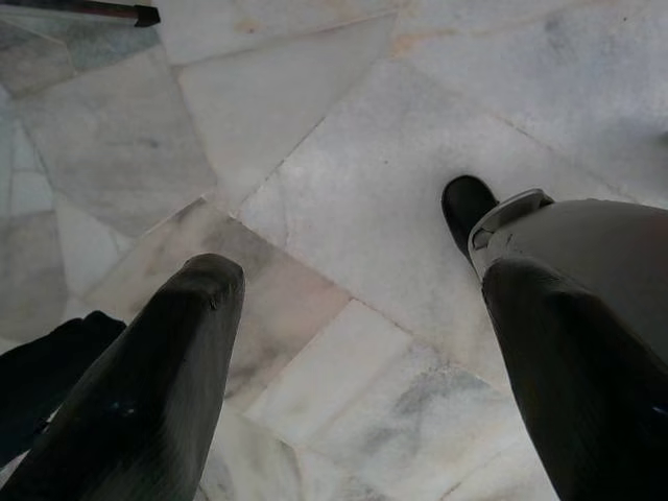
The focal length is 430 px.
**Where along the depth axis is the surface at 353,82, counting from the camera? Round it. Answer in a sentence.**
The depth of the surface at 353,82 is 59 centimetres.

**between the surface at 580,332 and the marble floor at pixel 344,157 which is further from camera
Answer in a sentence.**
Of the pair the surface at 580,332 and the marble floor at pixel 344,157, the one farther out is the marble floor at pixel 344,157.

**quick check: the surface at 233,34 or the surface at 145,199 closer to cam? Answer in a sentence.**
Between the surface at 233,34 and the surface at 145,199, the one closer to the camera is the surface at 233,34.

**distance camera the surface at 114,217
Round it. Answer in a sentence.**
Measured from the camera, the surface at 114,217 is 72 centimetres away.

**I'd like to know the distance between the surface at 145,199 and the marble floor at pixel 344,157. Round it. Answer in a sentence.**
The distance from the surface at 145,199 to the marble floor at pixel 344,157 is 34 centimetres.

